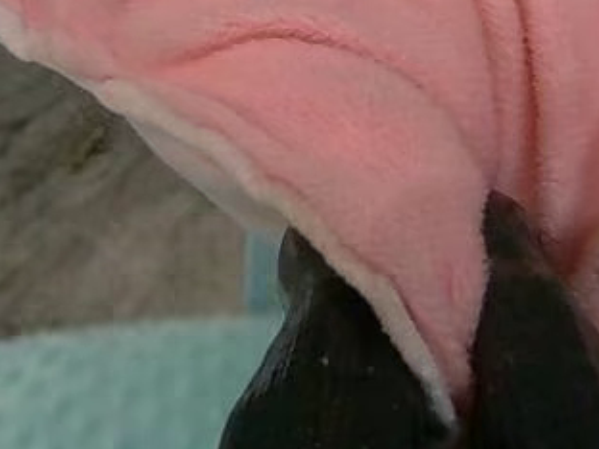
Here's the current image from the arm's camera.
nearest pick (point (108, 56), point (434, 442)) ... point (434, 442)
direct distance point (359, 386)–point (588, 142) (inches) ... 2.1
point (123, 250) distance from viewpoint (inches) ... 44.2
